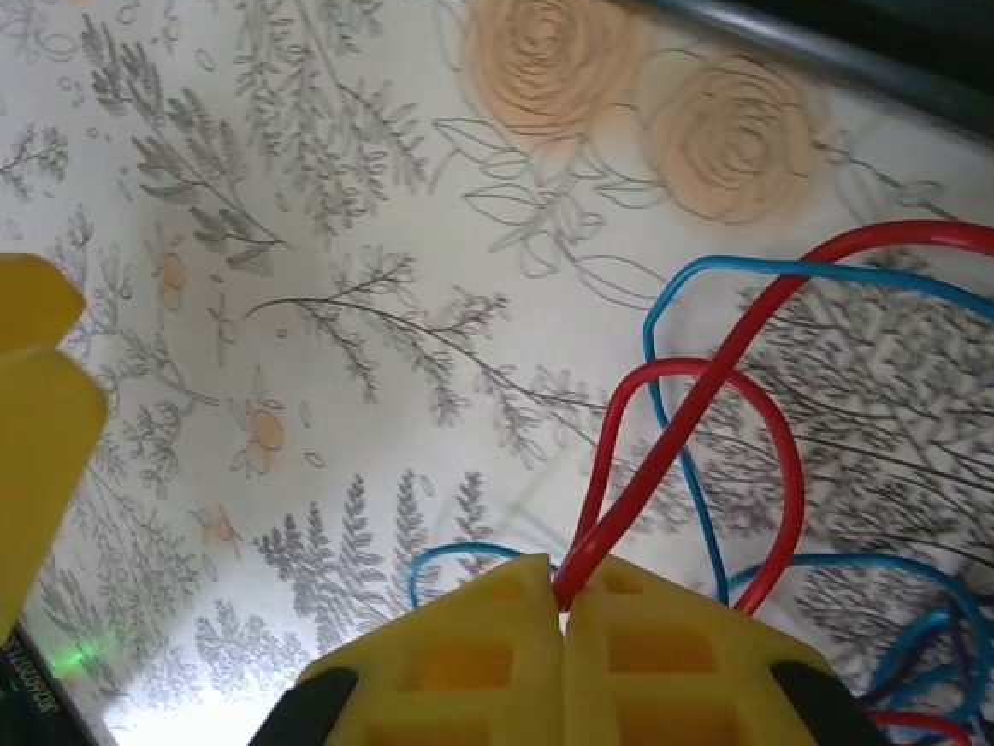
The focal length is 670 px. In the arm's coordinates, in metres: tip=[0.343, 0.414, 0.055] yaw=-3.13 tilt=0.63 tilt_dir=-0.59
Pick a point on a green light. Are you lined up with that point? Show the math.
Green light: pixel (69, 661)
Where the gripper would land, going straight down: (663, 503)
Gap right in the picture ≈ -0.264 m
Gap up in the picture ≈ -0.114 m
Picture right, in the arm's axes = (cos(yaw), sin(yaw)) = (cos(-3.13), sin(-3.13)) = (-1.000, -0.012)
Picture up, in the arm's axes = (-sin(yaw), cos(yaw)) = (0.012, -1.000)
Move = gap right × picture right + gap up × picture up = -0.264 × (-1.000, -0.012) + (-0.114) × (0.012, -1.000) = (0.263, 0.117) m
Goal = tip + move = (0.343, 0.414) + (0.263, 0.117) = (0.606, 0.531) m
Length of the move = √(0.263² + 0.117²) = 0.288 m
Lined up (within 0.02 m)? 0.288 ≥ 0.02, so no
